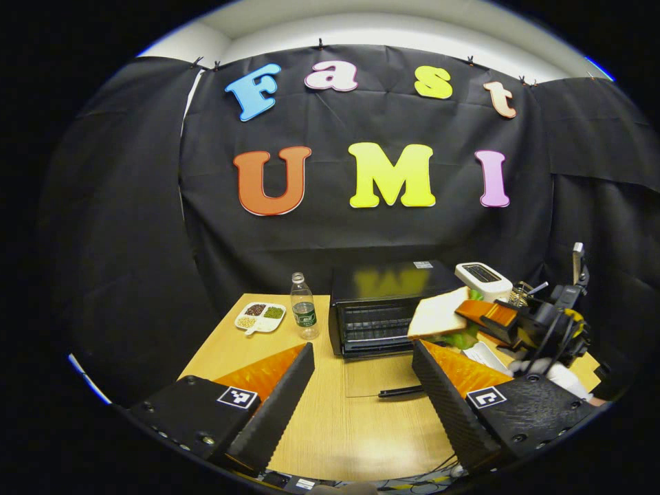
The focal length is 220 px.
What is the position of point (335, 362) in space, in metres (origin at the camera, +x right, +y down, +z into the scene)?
(0.002, 0.309, 0.457)

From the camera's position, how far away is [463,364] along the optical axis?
0.088m

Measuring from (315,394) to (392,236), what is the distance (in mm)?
648

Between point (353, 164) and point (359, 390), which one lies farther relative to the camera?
point (353, 164)

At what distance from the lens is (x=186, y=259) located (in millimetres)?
778

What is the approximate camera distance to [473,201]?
2.413 ft

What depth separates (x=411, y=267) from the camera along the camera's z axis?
55.6 centimetres

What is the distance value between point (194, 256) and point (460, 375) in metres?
0.981

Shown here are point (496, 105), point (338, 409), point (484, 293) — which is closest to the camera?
point (338, 409)

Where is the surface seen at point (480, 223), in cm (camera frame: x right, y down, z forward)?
(62.0, -11.9, 75.0)

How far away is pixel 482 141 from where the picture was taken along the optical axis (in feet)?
2.203

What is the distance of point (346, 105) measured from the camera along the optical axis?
0.692 m

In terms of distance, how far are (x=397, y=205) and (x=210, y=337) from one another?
2.699ft

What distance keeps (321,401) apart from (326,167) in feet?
2.662

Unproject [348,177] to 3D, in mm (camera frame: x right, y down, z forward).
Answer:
(60, -297, 775)

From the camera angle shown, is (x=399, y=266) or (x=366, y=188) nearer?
(x=399, y=266)

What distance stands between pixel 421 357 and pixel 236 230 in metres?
0.841

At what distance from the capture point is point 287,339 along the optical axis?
550 millimetres

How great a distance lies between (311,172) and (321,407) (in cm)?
80.8

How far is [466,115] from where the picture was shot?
0.649 meters

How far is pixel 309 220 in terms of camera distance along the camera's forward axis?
0.807 meters

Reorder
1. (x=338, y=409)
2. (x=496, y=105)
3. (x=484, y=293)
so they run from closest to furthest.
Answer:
(x=338, y=409), (x=484, y=293), (x=496, y=105)
